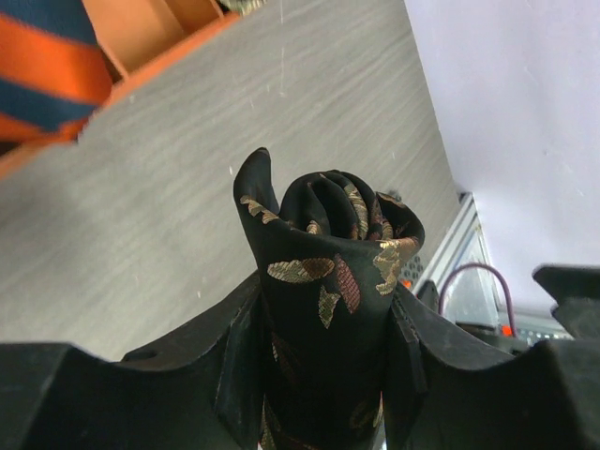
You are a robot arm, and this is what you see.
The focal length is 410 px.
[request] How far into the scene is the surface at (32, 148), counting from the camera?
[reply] Approx. 20.1 centimetres
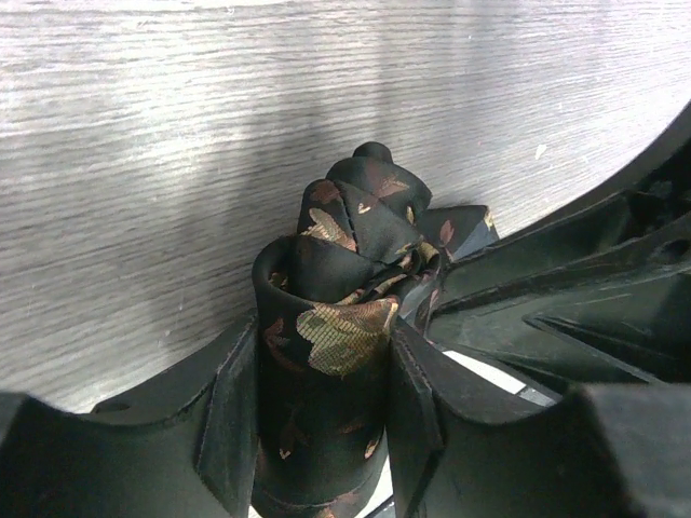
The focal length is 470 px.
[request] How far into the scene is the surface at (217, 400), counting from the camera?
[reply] Approx. 7.7 centimetres
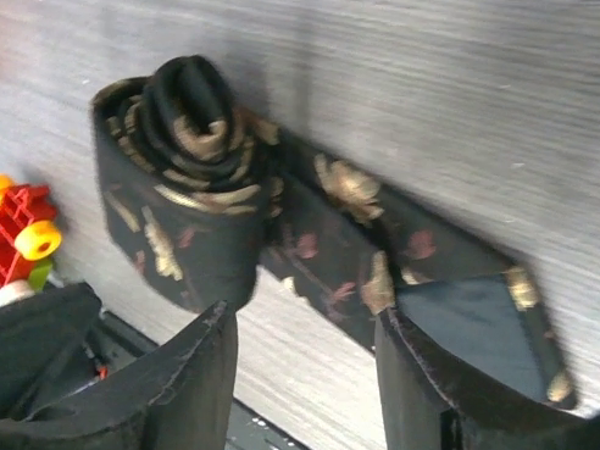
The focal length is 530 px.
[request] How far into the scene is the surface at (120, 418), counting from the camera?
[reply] Approx. 6.7 centimetres
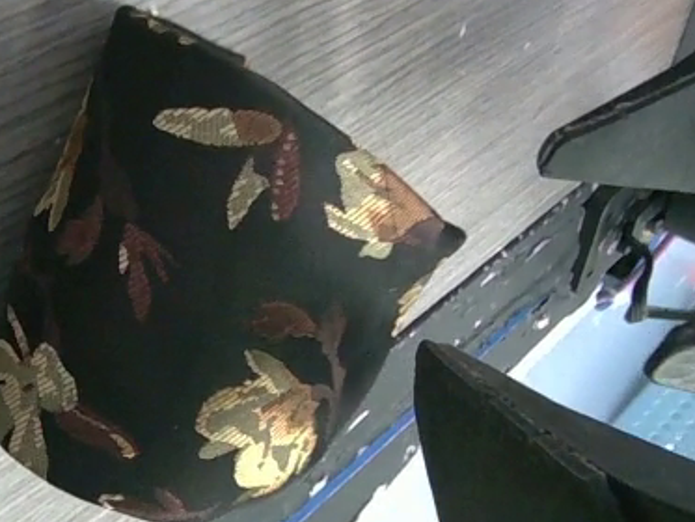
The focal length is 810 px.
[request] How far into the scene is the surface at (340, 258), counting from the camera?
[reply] Approx. 13.4 centimetres
